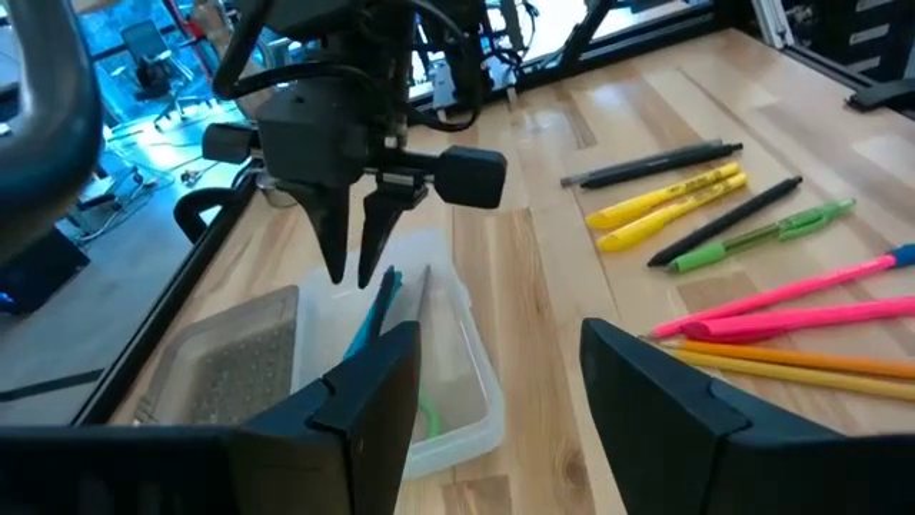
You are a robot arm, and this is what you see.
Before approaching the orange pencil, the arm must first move 202 mm to the right and 78 mm down.
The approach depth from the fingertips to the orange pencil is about 112 mm.
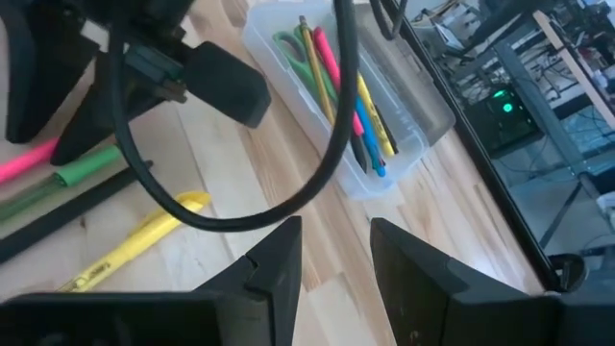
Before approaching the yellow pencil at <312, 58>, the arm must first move 7 mm to the left and 57 mm up.
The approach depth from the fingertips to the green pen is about 68 mm.
